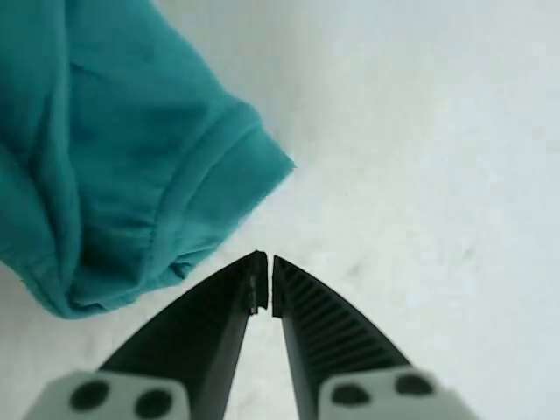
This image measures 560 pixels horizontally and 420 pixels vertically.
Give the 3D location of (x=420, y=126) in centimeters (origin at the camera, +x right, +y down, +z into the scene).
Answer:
(4.7, -3.0, 14.2)

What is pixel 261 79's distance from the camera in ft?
0.442

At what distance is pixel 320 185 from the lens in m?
0.148

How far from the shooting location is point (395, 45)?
0.133 m

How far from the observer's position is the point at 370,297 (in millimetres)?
164

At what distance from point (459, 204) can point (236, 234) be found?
87mm

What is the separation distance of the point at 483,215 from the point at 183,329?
121mm

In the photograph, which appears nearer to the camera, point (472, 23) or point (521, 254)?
point (472, 23)

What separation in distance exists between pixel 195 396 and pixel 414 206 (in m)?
0.108

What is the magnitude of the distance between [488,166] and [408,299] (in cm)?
6.2

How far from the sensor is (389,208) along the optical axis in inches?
6.00

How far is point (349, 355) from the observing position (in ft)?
0.289

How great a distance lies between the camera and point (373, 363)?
0.279ft

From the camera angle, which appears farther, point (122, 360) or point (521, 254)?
point (521, 254)

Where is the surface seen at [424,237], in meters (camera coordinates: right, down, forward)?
(0.054, 0.011, 0.157)

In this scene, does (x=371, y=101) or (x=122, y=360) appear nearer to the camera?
(x=122, y=360)

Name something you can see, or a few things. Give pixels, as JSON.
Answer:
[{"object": "shirt", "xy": [106, 157]}]

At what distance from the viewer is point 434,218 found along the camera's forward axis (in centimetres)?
15.4
